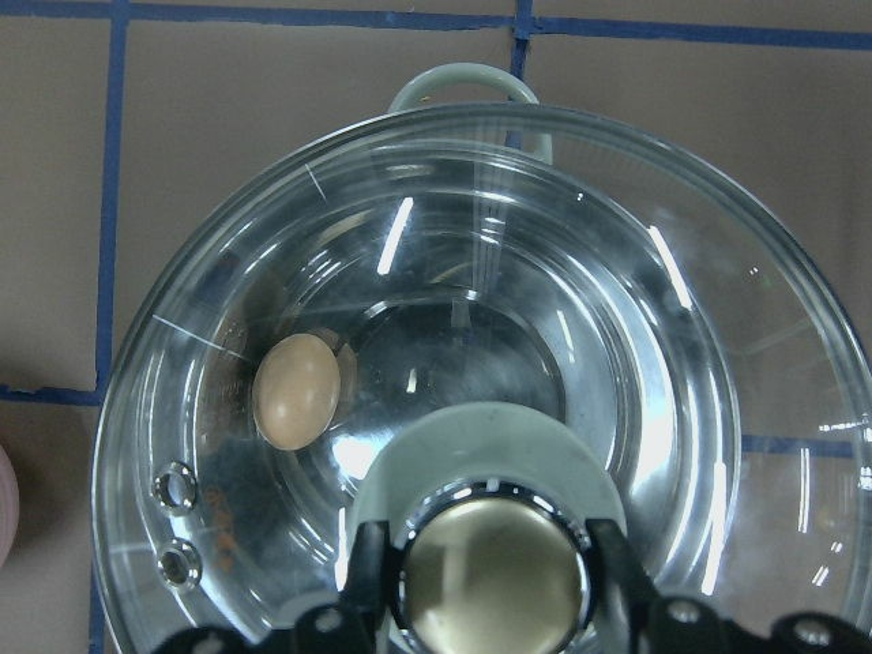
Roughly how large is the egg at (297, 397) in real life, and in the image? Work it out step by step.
Real size ~ 5.8 cm
Edge pixels: (297, 334), (297, 448)
Size in pixels = 448 - 334 = 114 px
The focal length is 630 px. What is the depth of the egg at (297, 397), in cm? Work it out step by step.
Distance from the camera = focal length * real size / size in pixels = 630 * 5.8 / 114 = 32.1 cm
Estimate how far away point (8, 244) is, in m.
0.387
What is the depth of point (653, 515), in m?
0.274
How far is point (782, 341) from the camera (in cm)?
22.4
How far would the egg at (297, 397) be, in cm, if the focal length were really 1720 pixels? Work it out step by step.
Distance from the camera = focal length * real size / size in pixels = 1720 * 5.8 / 114 = 87.5 cm
